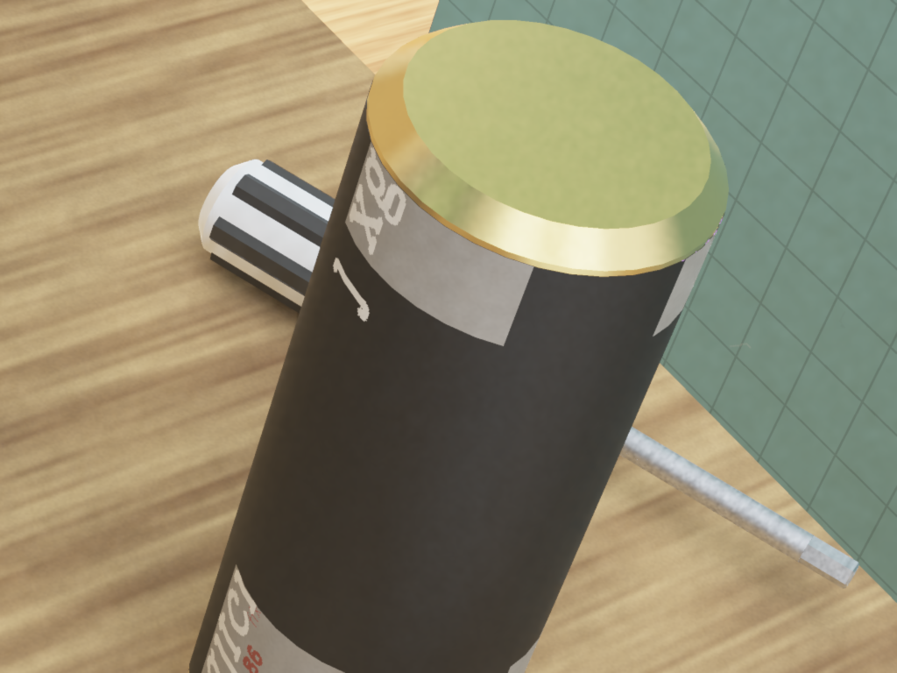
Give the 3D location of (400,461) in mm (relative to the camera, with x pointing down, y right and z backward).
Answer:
(18, -7, -405)

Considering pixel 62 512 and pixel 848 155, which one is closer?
pixel 62 512

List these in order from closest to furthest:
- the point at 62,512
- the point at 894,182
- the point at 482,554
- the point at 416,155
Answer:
the point at 416,155
the point at 482,554
the point at 62,512
the point at 894,182

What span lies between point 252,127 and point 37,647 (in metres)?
0.154

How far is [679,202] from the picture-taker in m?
0.388

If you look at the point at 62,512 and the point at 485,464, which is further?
the point at 62,512

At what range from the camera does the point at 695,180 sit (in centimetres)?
39.2

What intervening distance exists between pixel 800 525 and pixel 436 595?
0.145m

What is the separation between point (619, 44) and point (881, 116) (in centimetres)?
12.1

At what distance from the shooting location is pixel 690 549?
53.5cm

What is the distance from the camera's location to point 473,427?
39.8 cm

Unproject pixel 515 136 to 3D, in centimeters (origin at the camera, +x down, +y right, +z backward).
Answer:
(-2.8, 0.9, -38.9)

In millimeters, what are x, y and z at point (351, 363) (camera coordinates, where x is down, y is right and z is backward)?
(4, -14, -402)

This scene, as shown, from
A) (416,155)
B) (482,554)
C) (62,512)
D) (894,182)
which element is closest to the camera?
(416,155)

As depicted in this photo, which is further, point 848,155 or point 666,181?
point 848,155

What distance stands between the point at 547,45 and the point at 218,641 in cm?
11.5

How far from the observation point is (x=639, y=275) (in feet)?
1.254

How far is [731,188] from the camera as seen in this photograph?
0.971 meters

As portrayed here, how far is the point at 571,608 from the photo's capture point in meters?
0.515

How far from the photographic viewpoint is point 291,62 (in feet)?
2.009

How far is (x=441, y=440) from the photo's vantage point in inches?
15.76

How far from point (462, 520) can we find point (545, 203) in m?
0.055

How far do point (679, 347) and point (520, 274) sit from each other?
640 millimetres
